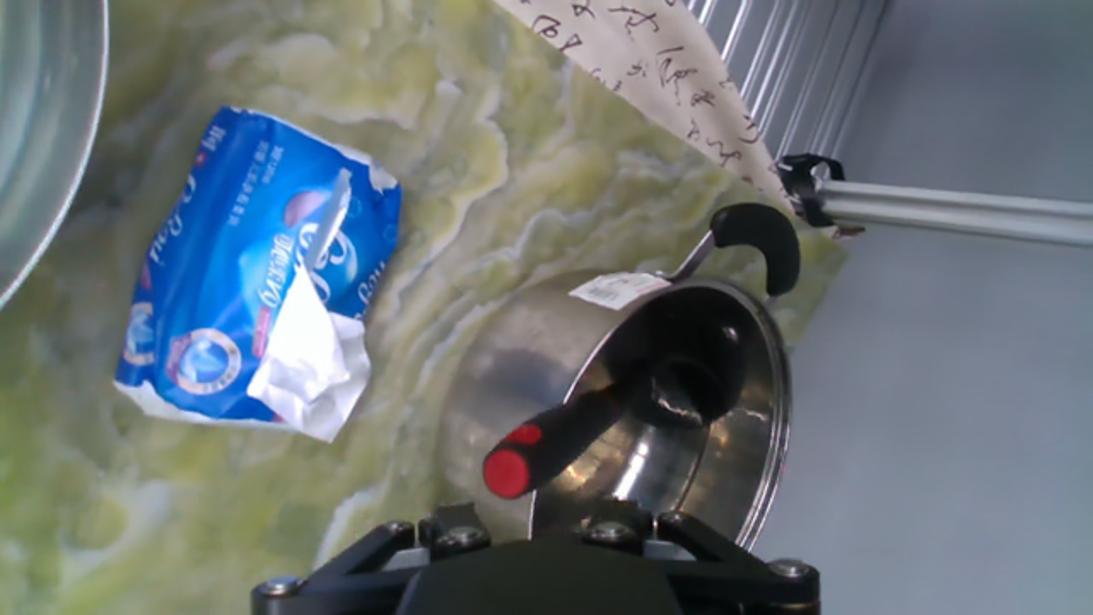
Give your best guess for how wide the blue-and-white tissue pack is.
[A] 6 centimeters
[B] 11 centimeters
B
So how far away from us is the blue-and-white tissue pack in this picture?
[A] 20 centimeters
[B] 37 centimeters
B
